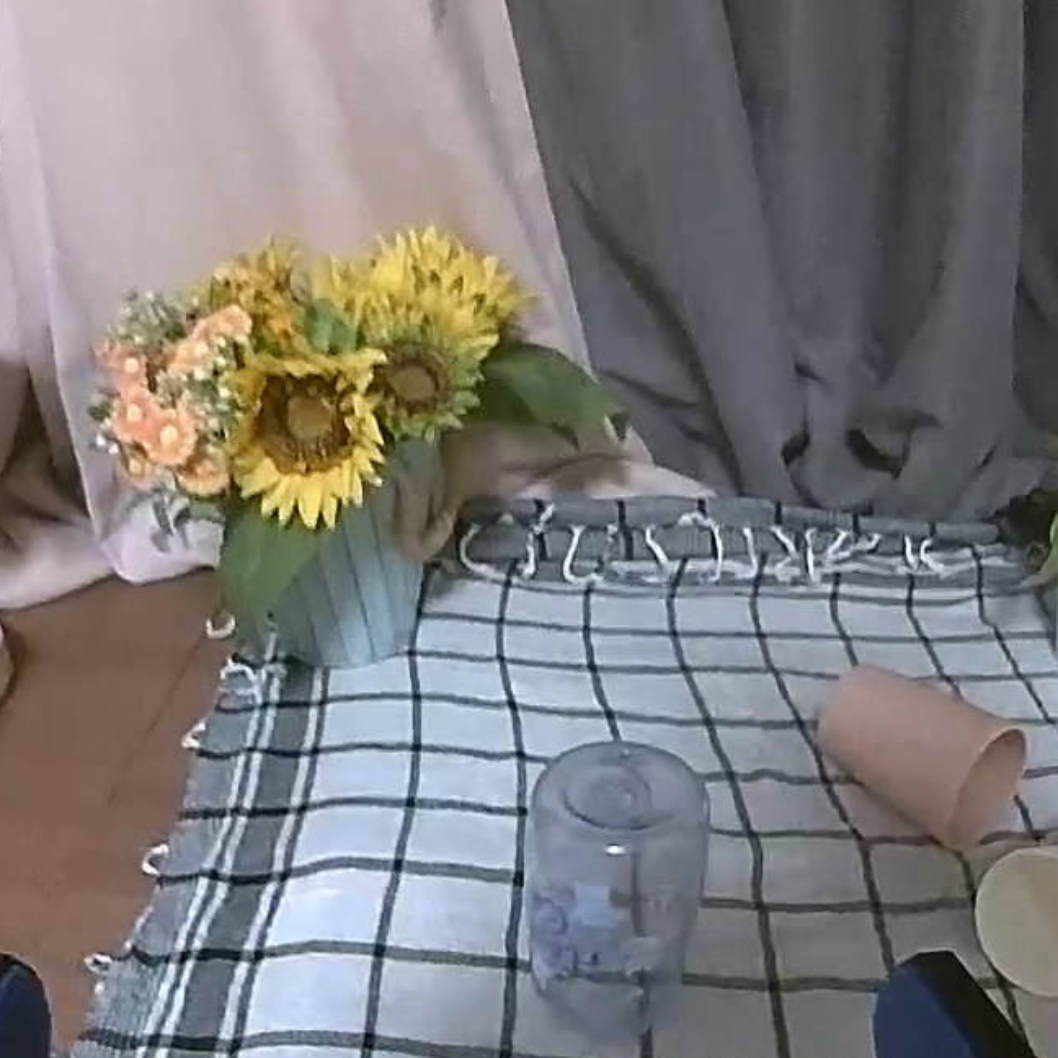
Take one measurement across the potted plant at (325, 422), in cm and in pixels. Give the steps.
True span ≈ 23.5 cm
Endpoints: (210, 519), (507, 272)
Span in the image = √((507 − 210)² + (519 − 272)²) = 386 px
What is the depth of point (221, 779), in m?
0.57
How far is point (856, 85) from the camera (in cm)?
56.0
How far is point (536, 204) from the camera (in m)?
0.68
